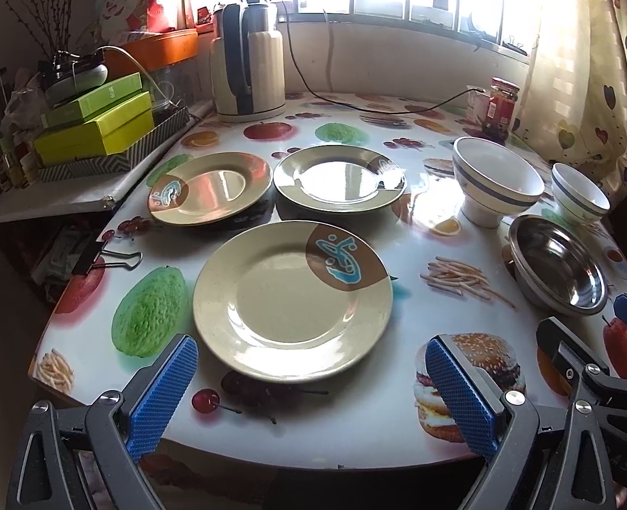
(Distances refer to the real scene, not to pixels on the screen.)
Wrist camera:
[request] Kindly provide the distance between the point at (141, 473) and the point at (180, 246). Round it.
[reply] Straight-line distance, the point at (141, 473) to the point at (180, 246): 24 centimeters.
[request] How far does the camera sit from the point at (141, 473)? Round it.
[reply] The distance between the lens and the point at (141, 473) is 4 centimeters.
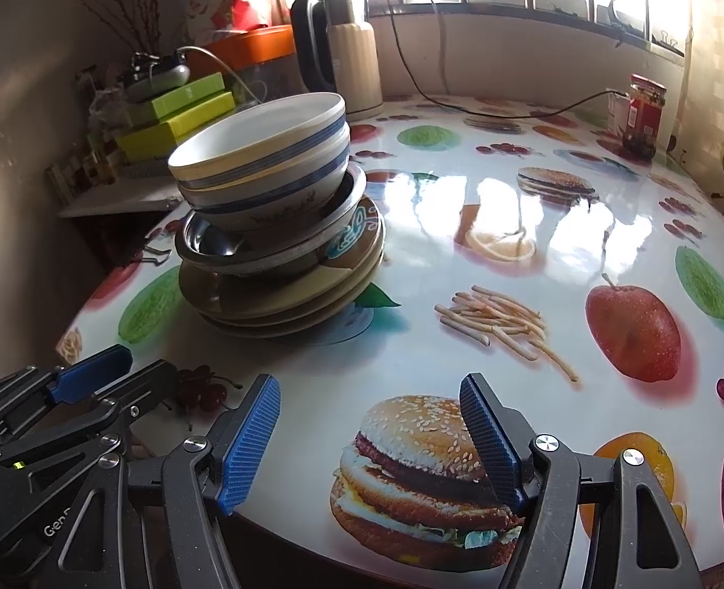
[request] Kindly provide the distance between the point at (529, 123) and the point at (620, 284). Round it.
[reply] Straight-line distance, the point at (529, 123) to the point at (620, 284): 38 centimeters.
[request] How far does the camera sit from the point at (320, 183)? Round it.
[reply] The distance between the lens and the point at (320, 183) is 16 centimeters.
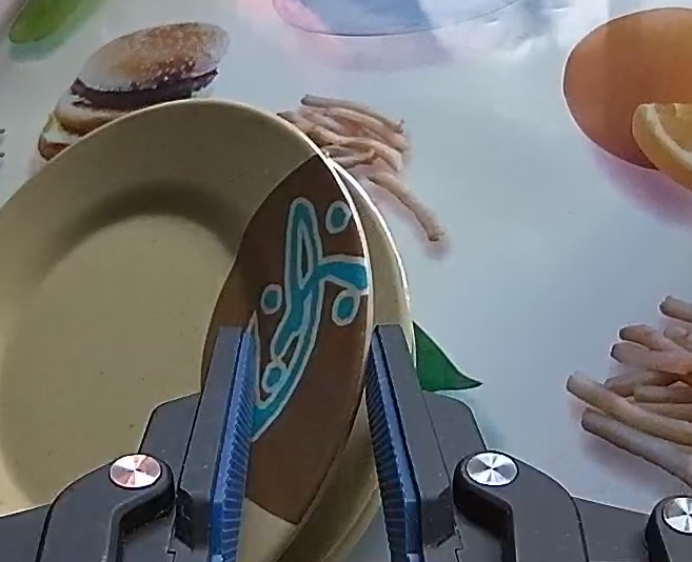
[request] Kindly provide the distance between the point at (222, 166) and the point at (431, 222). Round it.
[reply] Straight-line distance, the point at (222, 166) to the point at (431, 222): 6 centimeters.
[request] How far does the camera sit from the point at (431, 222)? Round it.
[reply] The distance between the lens and the point at (431, 222) is 18 centimeters.
